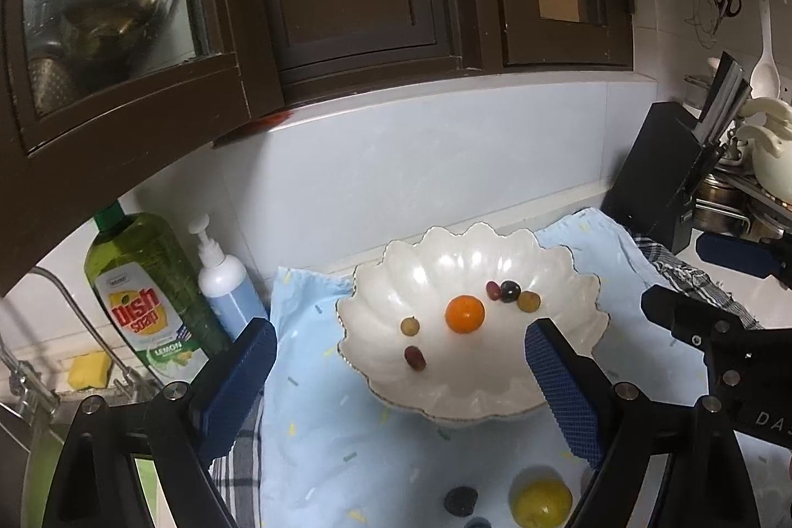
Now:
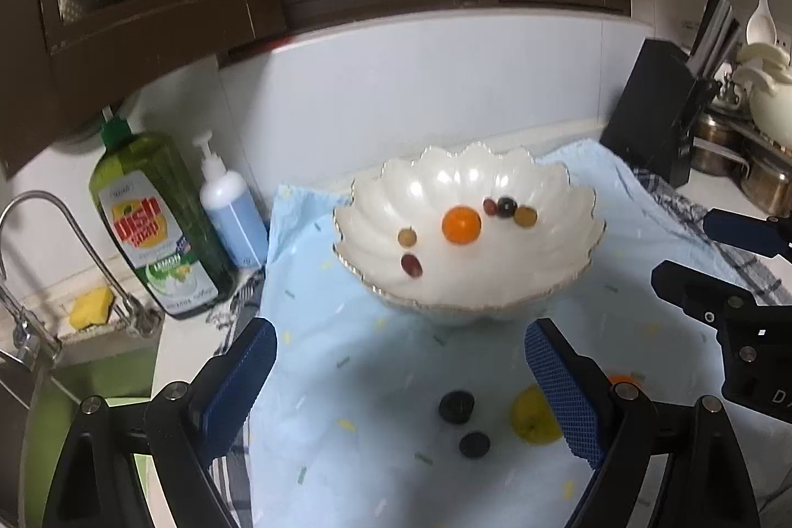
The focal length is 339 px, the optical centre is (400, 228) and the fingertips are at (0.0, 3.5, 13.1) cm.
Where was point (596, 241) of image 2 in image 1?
[600, 336]
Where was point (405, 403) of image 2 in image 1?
[412, 496]
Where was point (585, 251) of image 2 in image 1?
[589, 344]
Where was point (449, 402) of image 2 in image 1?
[454, 497]
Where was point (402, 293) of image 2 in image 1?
[405, 388]
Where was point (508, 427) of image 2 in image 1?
[510, 519]
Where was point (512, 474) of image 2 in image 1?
out of view
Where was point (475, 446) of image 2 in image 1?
out of view
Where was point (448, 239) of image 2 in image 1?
[451, 328]
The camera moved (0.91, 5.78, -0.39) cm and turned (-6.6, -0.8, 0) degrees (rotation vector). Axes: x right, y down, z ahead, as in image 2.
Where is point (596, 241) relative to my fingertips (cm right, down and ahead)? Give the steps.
Same point in image 1: (600, 336)
Lens distortion: too large to triangulate
Estimated depth ≈ 27.4 cm
Right of the camera ≈ 18.0 cm
Down from the camera ≈ 1.2 cm
From the fingertips = (right, down, depth) - fingertips = (18.0, 1.2, 27.4) - (0.0, 3.5, 13.1) = (18.0, -2.3, 14.3) cm
Would the fingertips close on that exact spot? no
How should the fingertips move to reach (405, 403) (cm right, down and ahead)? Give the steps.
Same point in image 1: (412, 496)
Lens distortion: too large to triangulate
Estimated depth ≈ 24.9 cm
Right of the camera ≈ 0.4 cm
Down from the camera ≈ 14.2 cm
From the fingertips = (right, down, depth) - fingertips = (0.4, 14.2, 24.9) - (0.0, 3.5, 13.1) = (0.4, 10.7, 11.8) cm
Would the fingertips close on that exact spot? no
